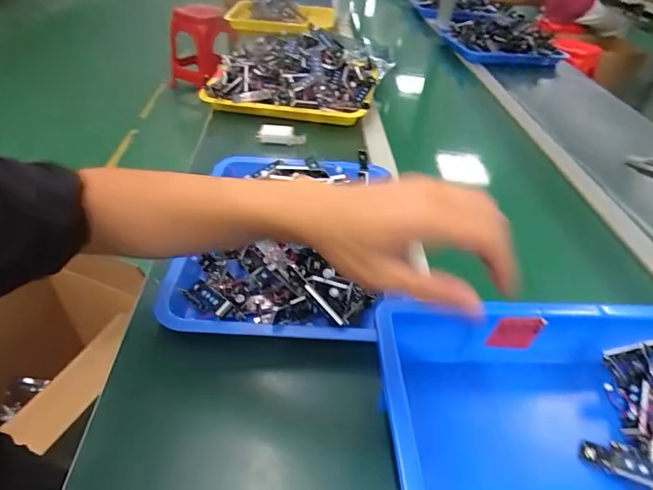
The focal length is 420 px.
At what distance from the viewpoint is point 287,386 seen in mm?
499

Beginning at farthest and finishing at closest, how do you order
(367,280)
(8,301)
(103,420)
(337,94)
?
(8,301) → (337,94) → (103,420) → (367,280)

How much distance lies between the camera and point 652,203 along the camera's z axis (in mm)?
771

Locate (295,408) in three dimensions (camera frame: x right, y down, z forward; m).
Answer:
(-0.037, 0.192, 0.497)

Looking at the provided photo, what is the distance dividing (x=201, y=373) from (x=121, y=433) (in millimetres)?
108

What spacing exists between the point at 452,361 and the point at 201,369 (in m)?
0.286

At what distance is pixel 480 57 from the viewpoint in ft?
3.989

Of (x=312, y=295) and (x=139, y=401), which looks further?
(x=139, y=401)

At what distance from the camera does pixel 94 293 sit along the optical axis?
0.921 meters

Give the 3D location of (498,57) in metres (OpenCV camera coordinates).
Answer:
(0.510, -0.556, 1.260)

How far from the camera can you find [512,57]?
49.54 inches

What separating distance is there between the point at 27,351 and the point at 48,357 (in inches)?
1.75

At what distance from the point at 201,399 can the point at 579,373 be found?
412 millimetres

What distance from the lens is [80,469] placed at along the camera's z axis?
18.30 inches

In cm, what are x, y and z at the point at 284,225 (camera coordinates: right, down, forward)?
(-2.9, -1.3, 29.3)

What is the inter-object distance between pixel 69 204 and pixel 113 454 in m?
0.313

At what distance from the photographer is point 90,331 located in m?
1.001

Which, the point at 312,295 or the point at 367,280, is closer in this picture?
the point at 367,280

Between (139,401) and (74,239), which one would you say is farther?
(139,401)

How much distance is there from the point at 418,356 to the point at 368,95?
1.929 feet

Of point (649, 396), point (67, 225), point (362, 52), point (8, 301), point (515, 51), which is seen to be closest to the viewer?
point (67, 225)

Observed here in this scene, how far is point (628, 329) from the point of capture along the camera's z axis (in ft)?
1.319

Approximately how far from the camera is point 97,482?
0.466 m
